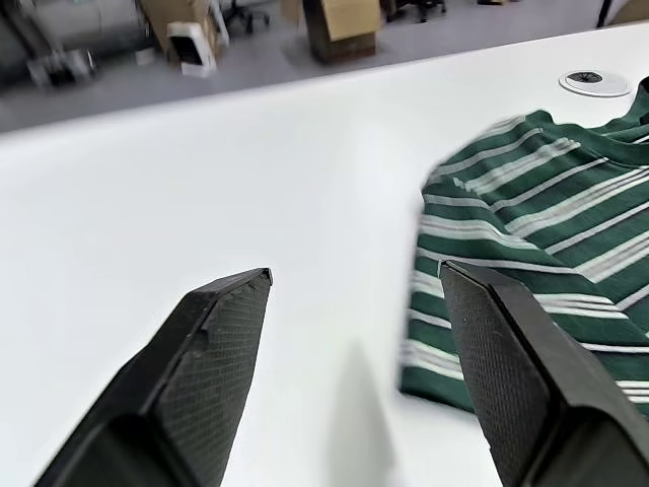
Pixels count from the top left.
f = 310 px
What depth does the camera see point (524, 122) at?
=> Point (524, 122) has a depth from the camera of 246 mm.
Camera-to-point (462, 268) range?
=> Judging by eye, point (462, 268) is 86 mm from the camera.
Are the camera and point (519, 272) more than 100 mm apart? (yes/no)
=> Yes
